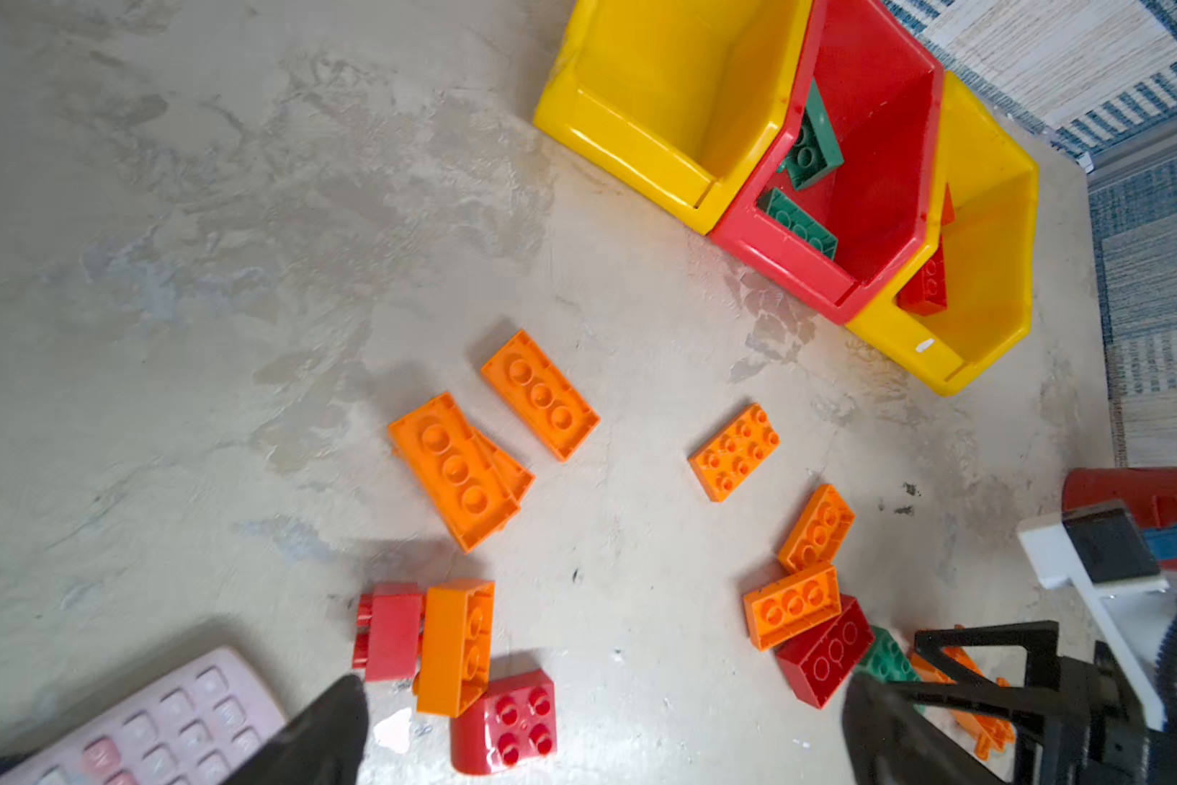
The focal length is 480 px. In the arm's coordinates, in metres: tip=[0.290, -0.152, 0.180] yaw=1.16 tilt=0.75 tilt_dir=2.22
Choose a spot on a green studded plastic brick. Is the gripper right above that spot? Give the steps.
Green studded plastic brick: pixel (825, 238)
Going straight down, the gripper lands at: (470, 593)
Error right in the image ≈ 0.240 m
Error up in the image ≈ 0.212 m
Image right, in the arm's axes = (cos(yaw), sin(yaw)) = (cos(1.16), sin(1.16)) = (0.399, 0.917)
Image up, in the arm's axes = (-sin(yaw), cos(yaw)) = (-0.917, 0.399)
Move = error right · image right + error up · image up = 0.240 · (0.399, 0.917) + 0.212 · (-0.917, 0.399) = (-0.099, 0.305) m
New position = tip + move = (0.290, -0.152) + (-0.099, 0.305) = (0.191, 0.153) m
Distance to move = √((-0.099)² + 0.305²) = 0.321 m
Lined up (within 0.02 m)? 0.321 ≥ 0.02, so no
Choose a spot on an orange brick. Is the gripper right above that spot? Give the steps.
Orange brick: pixel (523, 376)
Going straight down, the gripper lands at: (470, 593)
Error right in the image ≈ 0.028 m
Error up in the image ≈ 0.099 m
Image right, in the arm's axes = (cos(yaw), sin(yaw)) = (cos(1.16), sin(1.16)) = (0.399, 0.917)
Image up, in the arm's axes = (-sin(yaw), cos(yaw)) = (-0.917, 0.399)
Move = error right · image right + error up · image up = 0.028 · (0.399, 0.917) + 0.099 · (-0.917, 0.399) = (-0.080, 0.065) m
New position = tip + move = (0.290, -0.152) + (-0.080, 0.065) = (0.210, -0.087) m
Distance to move = √((-0.080)² + 0.065²) = 0.103 m
Lined up (within 0.02 m)? 0.103 ≥ 0.02, so no
